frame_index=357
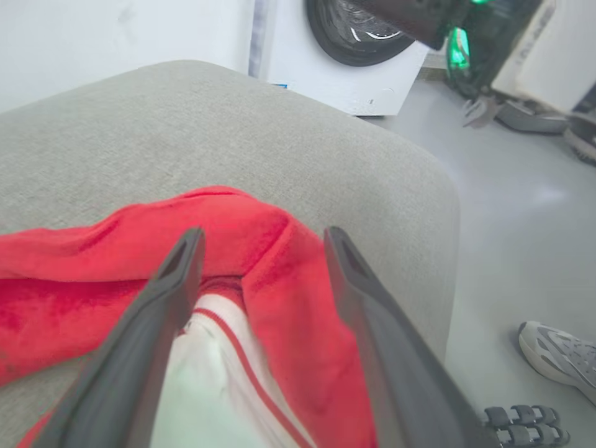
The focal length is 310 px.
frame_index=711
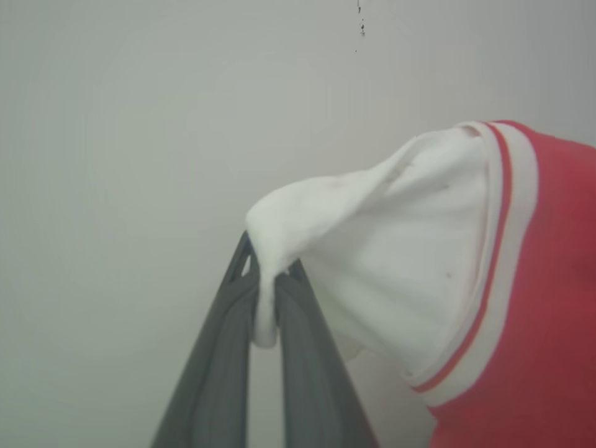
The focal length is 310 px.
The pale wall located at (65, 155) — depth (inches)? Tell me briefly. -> About 12 inches.
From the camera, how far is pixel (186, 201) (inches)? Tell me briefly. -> 13 inches.
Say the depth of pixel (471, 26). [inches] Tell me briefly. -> Its depth is about 12 inches.
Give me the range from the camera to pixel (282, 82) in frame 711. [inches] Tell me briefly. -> Its depth is about 12 inches.
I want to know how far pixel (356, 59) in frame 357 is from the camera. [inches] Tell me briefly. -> I'd estimate 43 inches.
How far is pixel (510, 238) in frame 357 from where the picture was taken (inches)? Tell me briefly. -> Around 50 inches.
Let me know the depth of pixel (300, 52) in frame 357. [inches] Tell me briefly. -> Pixel (300, 52) in frame 357 sits about 44 inches away.
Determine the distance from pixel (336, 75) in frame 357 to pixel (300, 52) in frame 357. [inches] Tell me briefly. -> Roughly 7 inches in a straight line.
